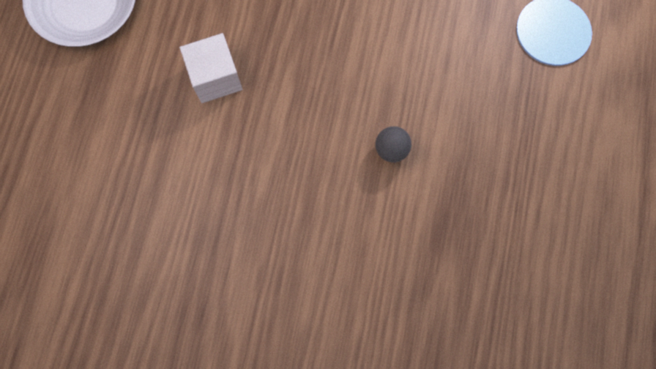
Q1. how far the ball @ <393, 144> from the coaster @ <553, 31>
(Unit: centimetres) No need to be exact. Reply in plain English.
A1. It's about 27 centimetres.

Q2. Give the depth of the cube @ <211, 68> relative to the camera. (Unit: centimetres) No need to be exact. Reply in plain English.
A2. It's roughly 68 centimetres from the lens.

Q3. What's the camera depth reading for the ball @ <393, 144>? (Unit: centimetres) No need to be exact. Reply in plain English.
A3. I'd say 67 centimetres.

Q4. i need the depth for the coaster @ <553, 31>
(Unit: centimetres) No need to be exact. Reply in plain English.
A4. 75 centimetres.

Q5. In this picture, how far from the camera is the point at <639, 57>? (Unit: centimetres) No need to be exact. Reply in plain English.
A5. 75 centimetres from the camera.

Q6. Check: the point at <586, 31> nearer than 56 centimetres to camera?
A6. no

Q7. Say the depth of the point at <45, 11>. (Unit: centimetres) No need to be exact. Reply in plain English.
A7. Maybe 74 centimetres.

